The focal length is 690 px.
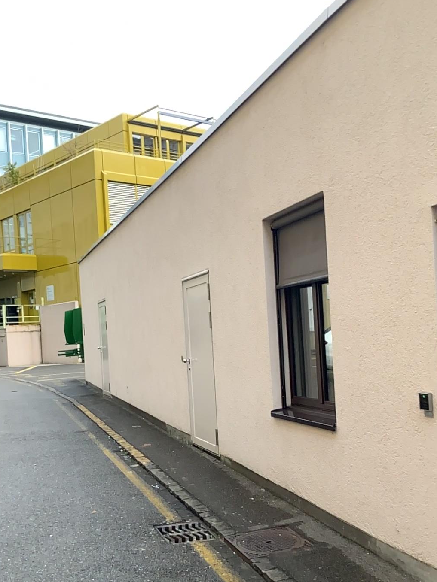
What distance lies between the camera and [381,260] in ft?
14.1

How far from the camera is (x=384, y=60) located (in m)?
4.22

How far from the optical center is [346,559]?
177 inches

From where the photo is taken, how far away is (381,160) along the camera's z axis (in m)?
4.26

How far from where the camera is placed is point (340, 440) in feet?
16.2

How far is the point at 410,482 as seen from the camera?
13.3 feet

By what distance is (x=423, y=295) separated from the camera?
12.8 ft

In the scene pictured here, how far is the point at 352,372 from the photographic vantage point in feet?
15.4

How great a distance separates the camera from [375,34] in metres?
4.33
